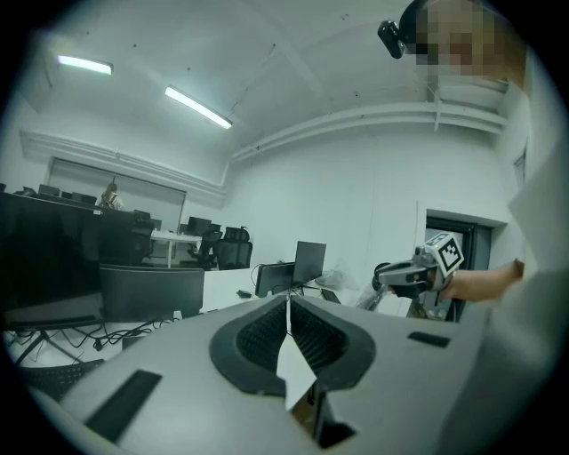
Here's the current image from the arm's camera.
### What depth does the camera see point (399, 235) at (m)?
1.239 m

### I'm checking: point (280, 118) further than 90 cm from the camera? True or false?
true

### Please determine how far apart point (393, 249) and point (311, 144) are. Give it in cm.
208.0 cm

